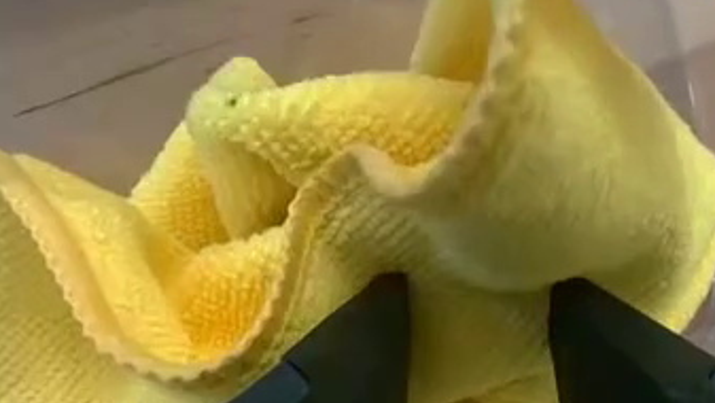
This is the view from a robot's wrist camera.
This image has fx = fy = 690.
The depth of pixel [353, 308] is ninety millimetres.
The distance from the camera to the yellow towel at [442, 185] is eighty-seven millimetres.
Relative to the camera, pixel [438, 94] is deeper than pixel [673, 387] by twenty-eight millimetres.
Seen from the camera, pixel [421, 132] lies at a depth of ninety-four millimetres.
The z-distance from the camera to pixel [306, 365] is seventy-four millimetres.
